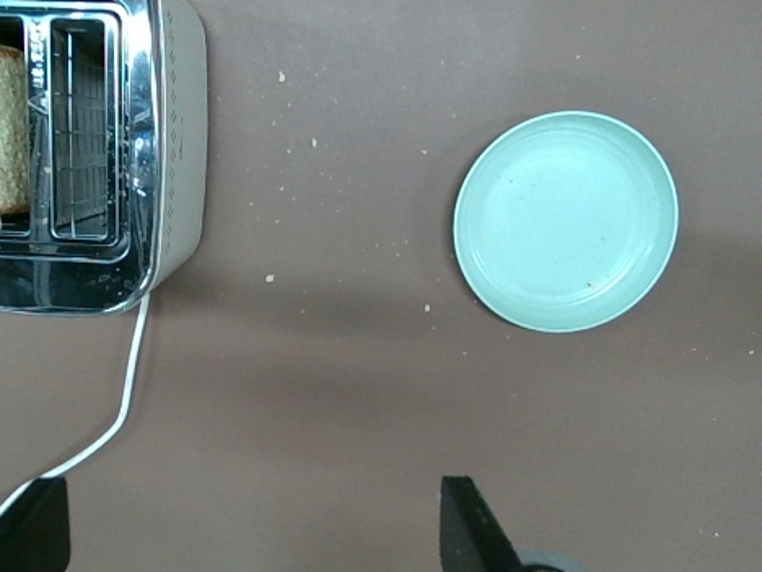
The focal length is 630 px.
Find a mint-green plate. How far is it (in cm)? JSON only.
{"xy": [569, 202], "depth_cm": 56.8}
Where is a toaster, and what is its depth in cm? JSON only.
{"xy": [113, 41], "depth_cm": 38.8}
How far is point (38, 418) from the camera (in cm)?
63.2
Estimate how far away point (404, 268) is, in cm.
59.1
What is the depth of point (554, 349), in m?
0.60
